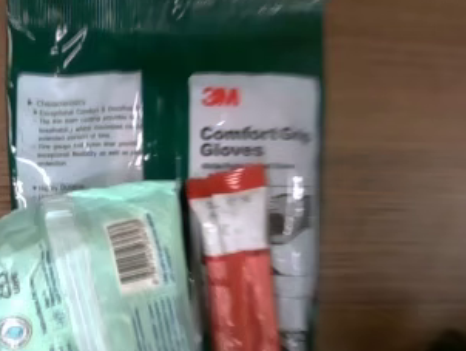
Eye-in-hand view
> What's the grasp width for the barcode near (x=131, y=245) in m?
0.014 m
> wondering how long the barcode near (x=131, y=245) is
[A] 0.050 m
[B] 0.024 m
[B]
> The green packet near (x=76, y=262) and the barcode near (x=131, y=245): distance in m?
0.021 m
